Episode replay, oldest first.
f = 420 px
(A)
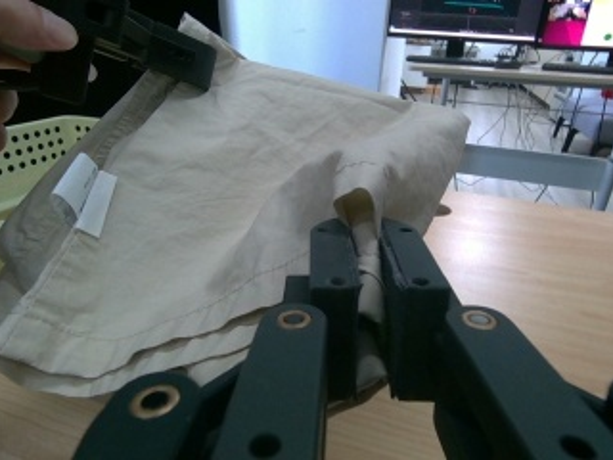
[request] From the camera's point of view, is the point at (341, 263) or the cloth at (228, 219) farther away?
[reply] The farther one is the cloth at (228, 219).
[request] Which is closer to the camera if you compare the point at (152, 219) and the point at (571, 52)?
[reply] The point at (152, 219), I think.
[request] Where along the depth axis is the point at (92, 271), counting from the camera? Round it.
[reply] Maybe 19 centimetres.
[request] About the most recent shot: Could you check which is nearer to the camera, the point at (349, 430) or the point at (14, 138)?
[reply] The point at (349, 430) is closest.
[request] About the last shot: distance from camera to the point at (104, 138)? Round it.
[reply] Its depth is about 21 centimetres.
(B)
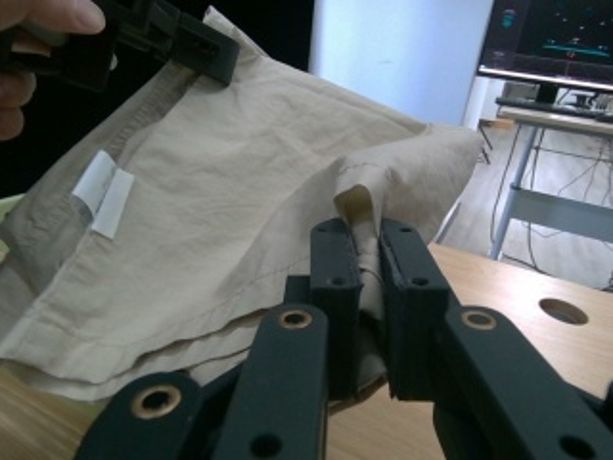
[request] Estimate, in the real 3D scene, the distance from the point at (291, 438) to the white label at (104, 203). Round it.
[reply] Roughly 17 centimetres.
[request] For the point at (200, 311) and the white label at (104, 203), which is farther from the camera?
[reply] It's the white label at (104, 203).
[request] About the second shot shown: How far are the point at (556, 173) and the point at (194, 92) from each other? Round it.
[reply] About 357 centimetres apart.
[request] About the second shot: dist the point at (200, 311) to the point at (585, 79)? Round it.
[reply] Straight line: 191 centimetres.
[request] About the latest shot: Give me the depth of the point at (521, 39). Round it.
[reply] It's about 158 centimetres away.
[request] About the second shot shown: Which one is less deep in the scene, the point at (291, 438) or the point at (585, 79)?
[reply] The point at (291, 438) is closer to the camera.
